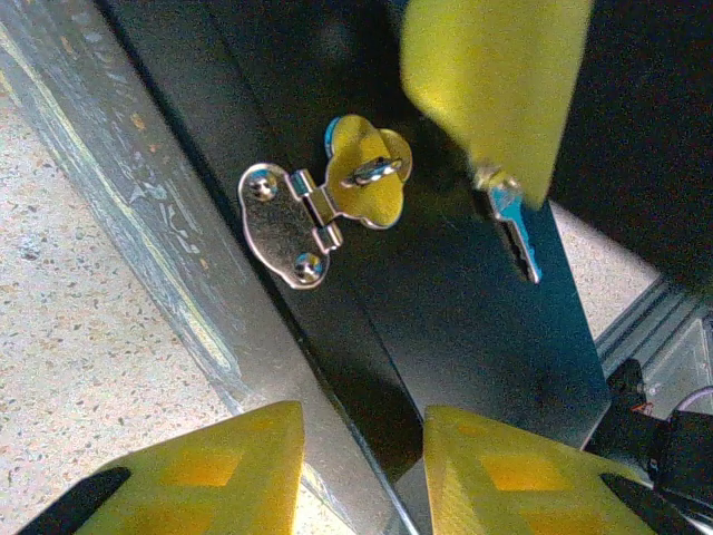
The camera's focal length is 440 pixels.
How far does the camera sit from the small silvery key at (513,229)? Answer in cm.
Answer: Approximately 10.5 cm.
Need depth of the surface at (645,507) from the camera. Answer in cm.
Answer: Somewhere near 5.4 cm.
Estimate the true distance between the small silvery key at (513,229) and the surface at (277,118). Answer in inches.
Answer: It's about 2.5 in.
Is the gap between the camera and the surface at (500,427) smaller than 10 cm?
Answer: yes
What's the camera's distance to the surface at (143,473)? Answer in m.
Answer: The depth is 0.063 m.
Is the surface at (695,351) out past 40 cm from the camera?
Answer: yes
